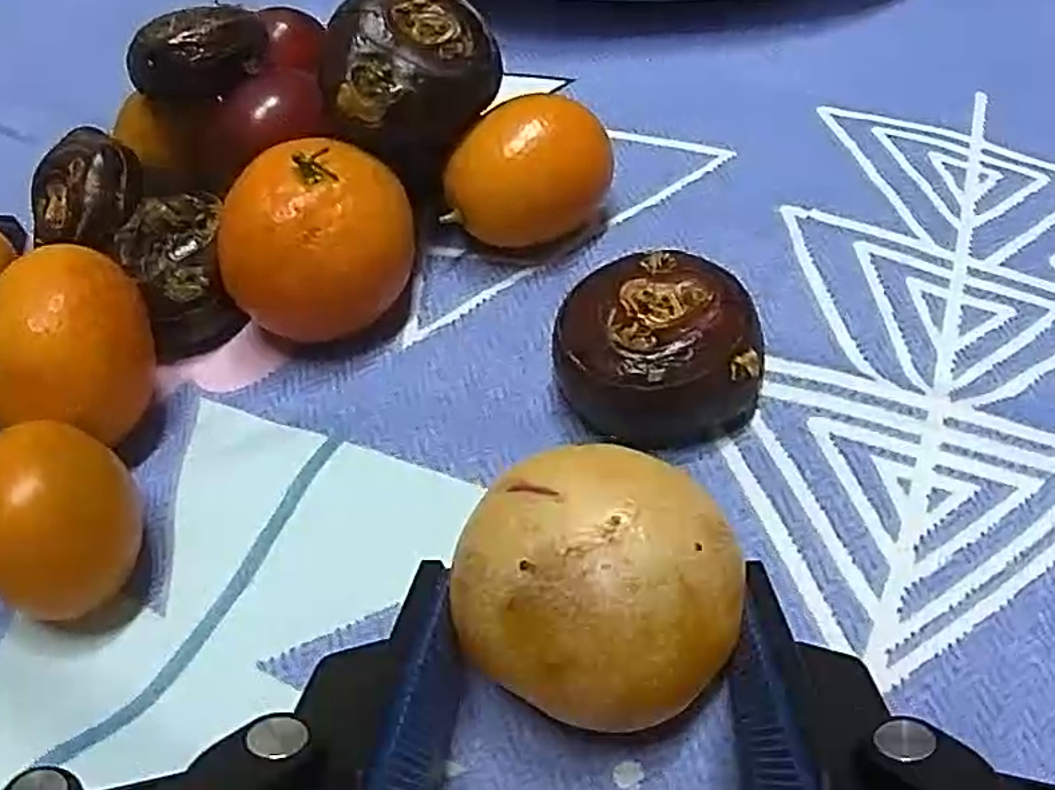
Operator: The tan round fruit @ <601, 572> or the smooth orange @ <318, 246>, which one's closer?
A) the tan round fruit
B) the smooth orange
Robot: A
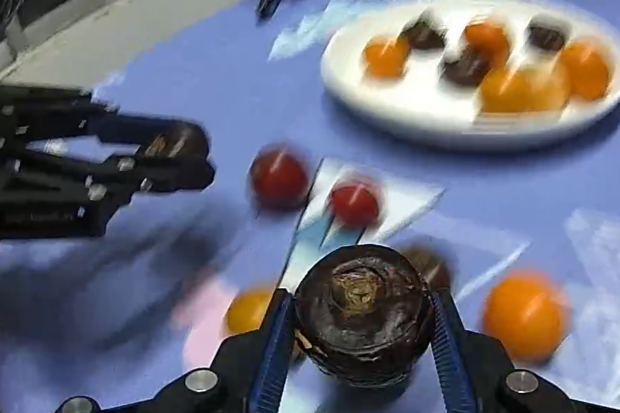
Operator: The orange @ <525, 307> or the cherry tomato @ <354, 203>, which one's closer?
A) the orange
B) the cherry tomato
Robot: A
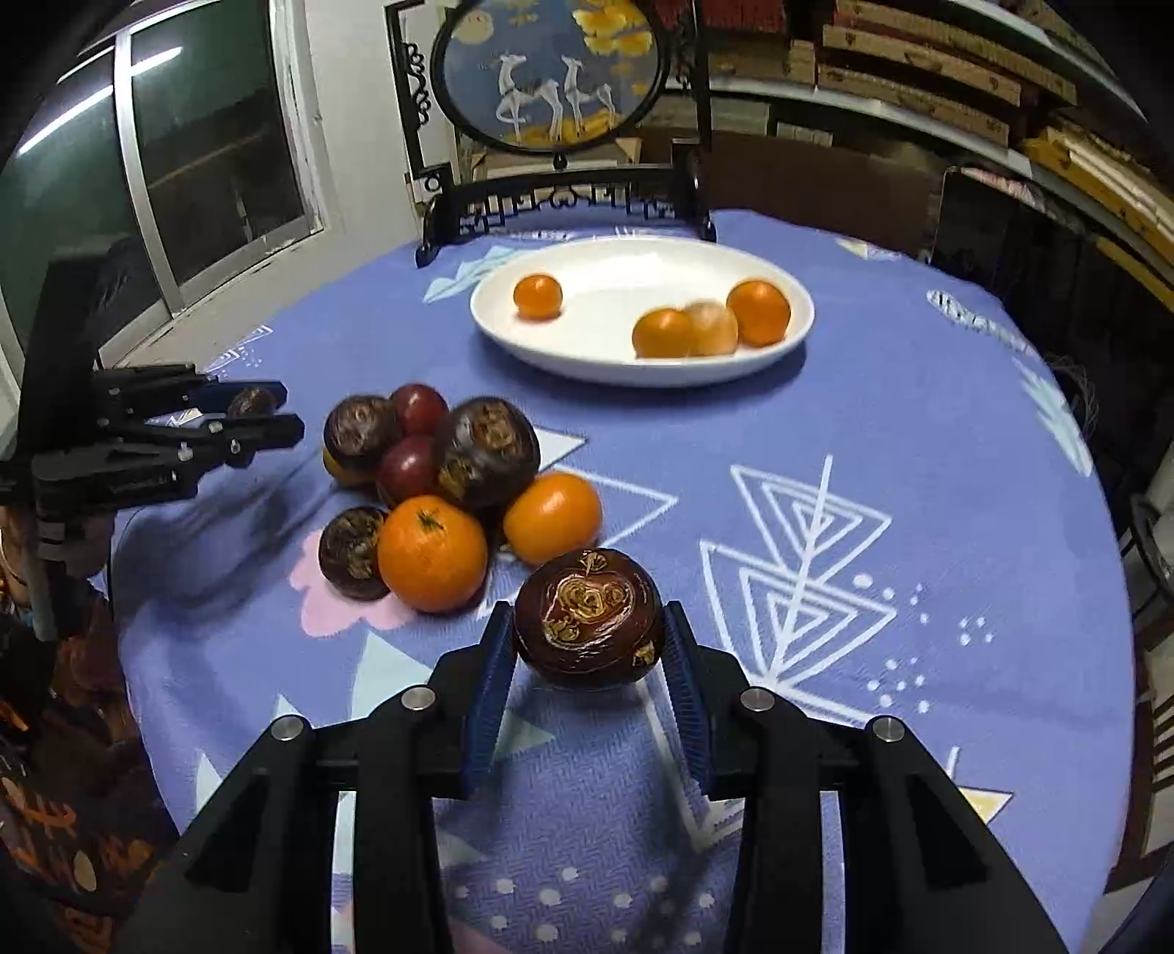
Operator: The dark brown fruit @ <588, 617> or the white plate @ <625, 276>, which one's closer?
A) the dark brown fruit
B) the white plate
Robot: A
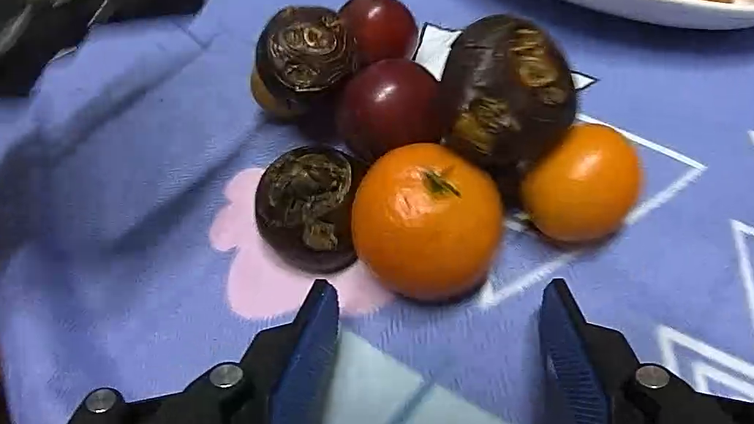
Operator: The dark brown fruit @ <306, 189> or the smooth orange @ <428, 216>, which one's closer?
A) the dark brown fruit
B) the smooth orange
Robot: B
